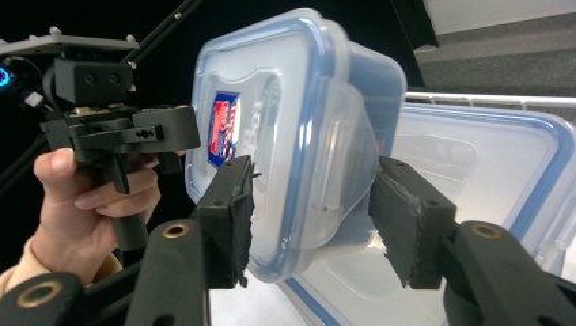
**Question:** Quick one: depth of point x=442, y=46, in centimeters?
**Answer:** Looking through the camera, point x=442, y=46 is about 163.2 cm away.

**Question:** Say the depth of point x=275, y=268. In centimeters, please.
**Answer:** In this image, the depth of point x=275, y=268 is roughly 10.7 cm.

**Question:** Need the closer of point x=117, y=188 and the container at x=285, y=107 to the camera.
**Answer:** Of the two, point x=117, y=188 and the container at x=285, y=107, the one nearest the camera is the container at x=285, y=107.

